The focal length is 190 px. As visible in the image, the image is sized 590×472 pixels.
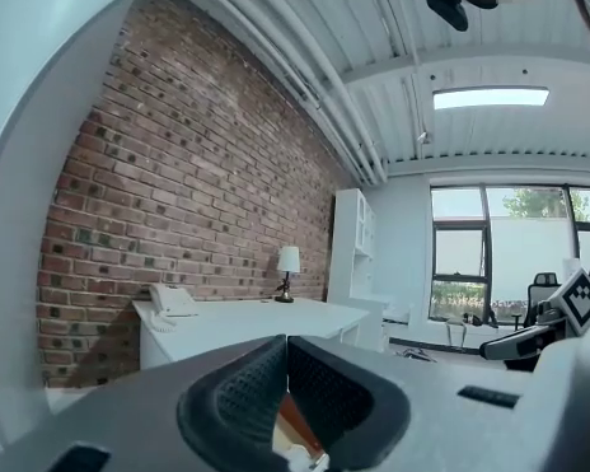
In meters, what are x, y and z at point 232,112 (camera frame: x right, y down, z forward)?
(-0.368, -0.748, 1.014)

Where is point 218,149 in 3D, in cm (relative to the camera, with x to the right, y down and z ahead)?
(-41.2, -47.6, 95.2)

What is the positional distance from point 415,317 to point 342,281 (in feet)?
5.026

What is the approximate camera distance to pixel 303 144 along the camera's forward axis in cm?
167.5

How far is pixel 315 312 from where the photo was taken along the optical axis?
103.1 cm

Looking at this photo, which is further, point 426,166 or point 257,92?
point 426,166

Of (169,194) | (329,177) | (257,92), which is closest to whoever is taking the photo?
(169,194)

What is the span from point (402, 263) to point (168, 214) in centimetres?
290.7

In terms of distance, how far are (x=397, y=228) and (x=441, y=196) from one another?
1.036m

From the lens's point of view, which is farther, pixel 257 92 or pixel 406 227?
pixel 406 227

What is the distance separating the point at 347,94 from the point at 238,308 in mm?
1845

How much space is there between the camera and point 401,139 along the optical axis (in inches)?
93.76

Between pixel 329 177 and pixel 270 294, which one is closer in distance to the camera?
pixel 270 294

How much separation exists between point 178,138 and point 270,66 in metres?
1.094

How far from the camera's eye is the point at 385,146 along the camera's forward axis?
260.6cm

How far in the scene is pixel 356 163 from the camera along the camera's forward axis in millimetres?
2509

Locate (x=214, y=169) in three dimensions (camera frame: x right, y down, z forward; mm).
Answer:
(-422, -354, 939)

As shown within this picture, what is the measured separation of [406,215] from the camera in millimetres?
2769

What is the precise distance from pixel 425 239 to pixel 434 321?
1215mm

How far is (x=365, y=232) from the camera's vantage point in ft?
7.304

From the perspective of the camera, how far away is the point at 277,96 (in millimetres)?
1375

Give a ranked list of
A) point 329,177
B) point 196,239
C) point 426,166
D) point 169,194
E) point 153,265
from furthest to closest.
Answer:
point 426,166 → point 329,177 → point 196,239 → point 169,194 → point 153,265

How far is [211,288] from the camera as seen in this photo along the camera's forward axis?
3.027 ft
